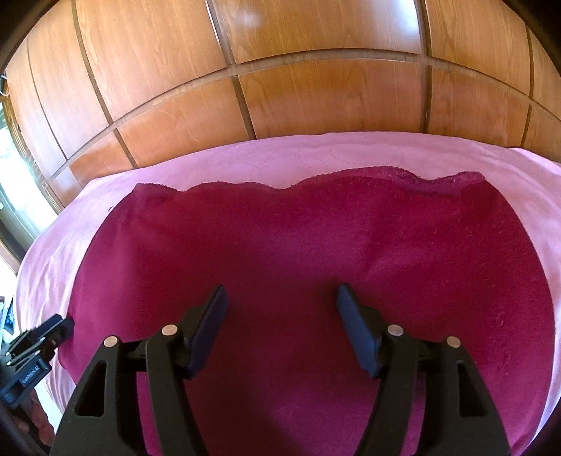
If I'm looking through this camera, how far away is pixel (391, 65)?
a) 0.13 m
b) 0.06 m
c) 0.03 m
d) 0.27 m
d)
If I'm looking through this camera, how far away is pixel (218, 237)?
a) 0.58 m
b) 0.30 m
c) 1.15 m
d) 0.15 m
d)
If I'm looking through this camera, how far away is pixel (147, 249)?
a) 0.08 m
b) 0.04 m
c) 0.15 m
c)
If I'm looking through this camera, how far away is pixel (301, 328)?
a) 0.11 m
b) 0.22 m
a)
If I'm looking through this camera, how far away is pixel (433, 335)?
a) 0.12 m
b) 0.09 m
c) 0.18 m
b)
If I'm looking through this camera, how far away is pixel (176, 246)?
a) 0.15 m
b) 0.32 m
a)
How far back from the lens is pixel (375, 142)?
a) 0.53 m
b) 0.30 m
c) 0.17 m
d) 0.93 m
b)
what's the real distance pixel (147, 249) to pixel (375, 142)
a) 0.67 m
b) 0.34 m
c) 1.33 m
b)
